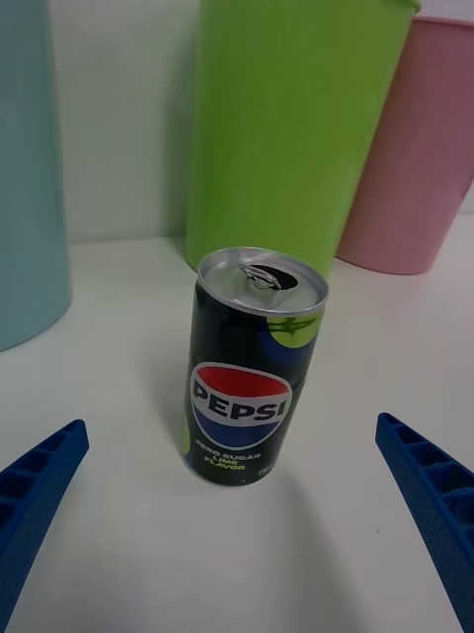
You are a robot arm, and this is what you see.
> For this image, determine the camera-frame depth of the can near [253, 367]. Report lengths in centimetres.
The distance between the lens and the can near [253, 367] is 14.5 cm.
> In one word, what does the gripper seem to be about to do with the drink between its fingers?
Grasping
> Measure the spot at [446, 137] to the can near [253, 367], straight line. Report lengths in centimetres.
The distance separating the spot at [446, 137] and the can near [253, 367] is roughly 33.7 cm.
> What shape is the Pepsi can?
The Pepsi can is a cylinder.
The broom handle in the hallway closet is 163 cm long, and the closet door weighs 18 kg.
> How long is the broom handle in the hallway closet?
163 cm
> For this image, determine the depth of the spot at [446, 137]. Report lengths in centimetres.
The distance from the camera to the spot at [446, 137] comes out to 35.5 cm.
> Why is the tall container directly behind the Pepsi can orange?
It isn't orange; the container directly behind the can is bright green.
